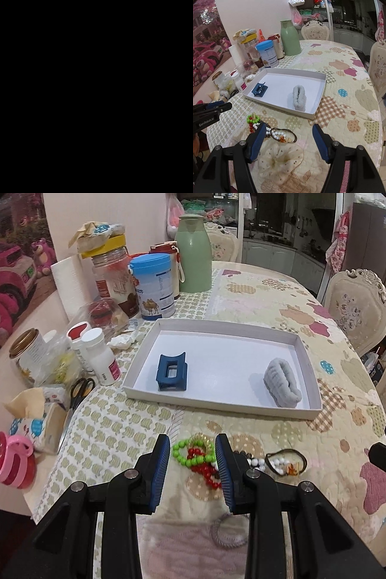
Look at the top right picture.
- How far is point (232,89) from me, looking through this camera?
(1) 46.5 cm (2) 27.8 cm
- 1
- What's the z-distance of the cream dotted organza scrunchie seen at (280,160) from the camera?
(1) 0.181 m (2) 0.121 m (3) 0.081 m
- 1
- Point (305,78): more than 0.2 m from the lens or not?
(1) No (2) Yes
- 2
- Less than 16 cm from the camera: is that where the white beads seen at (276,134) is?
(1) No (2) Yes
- 1
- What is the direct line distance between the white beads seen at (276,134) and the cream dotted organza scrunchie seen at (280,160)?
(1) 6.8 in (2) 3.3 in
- 2
